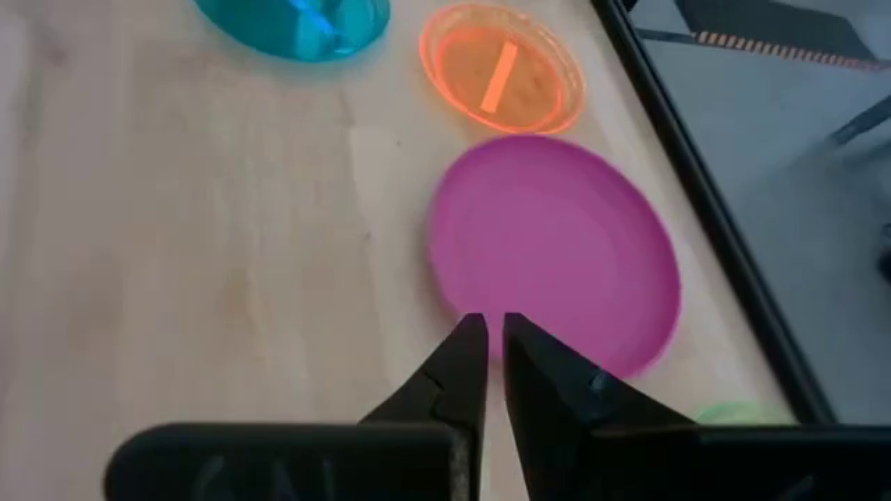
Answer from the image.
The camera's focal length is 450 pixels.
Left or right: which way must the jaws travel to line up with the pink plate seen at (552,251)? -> right
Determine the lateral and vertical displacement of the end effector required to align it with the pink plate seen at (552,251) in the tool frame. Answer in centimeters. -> right by 6.5 centimeters, down by 6.0 centimeters
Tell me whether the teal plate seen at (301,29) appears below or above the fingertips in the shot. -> above
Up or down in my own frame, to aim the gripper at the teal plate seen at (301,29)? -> up
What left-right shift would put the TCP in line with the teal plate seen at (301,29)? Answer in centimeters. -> left by 12.6 centimeters
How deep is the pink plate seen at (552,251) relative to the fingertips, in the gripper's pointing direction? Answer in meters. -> ~0.216 meters
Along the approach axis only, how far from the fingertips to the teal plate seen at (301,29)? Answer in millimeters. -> ~291 millimeters
